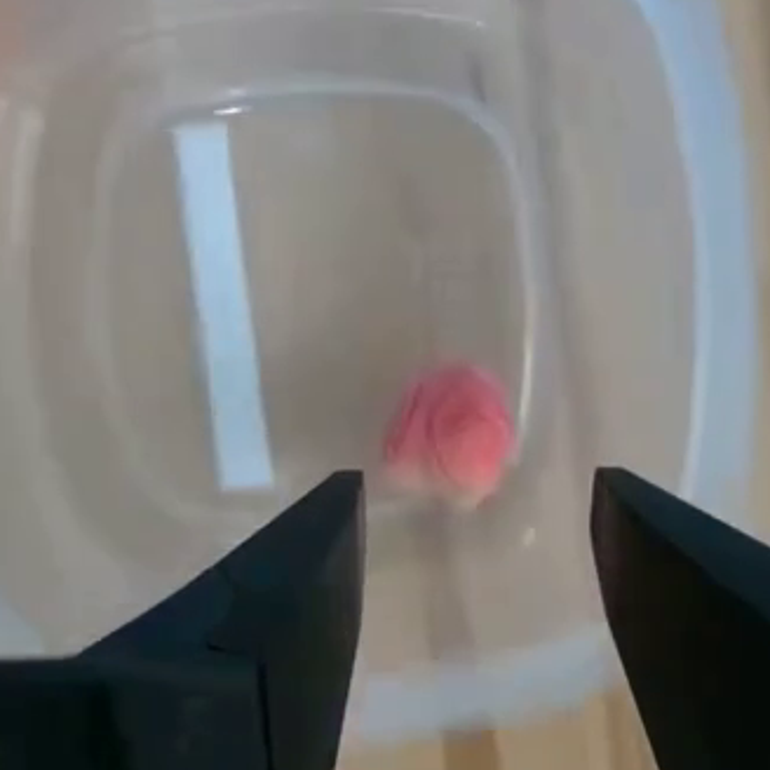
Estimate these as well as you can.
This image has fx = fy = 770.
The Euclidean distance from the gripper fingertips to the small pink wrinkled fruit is 9 cm.
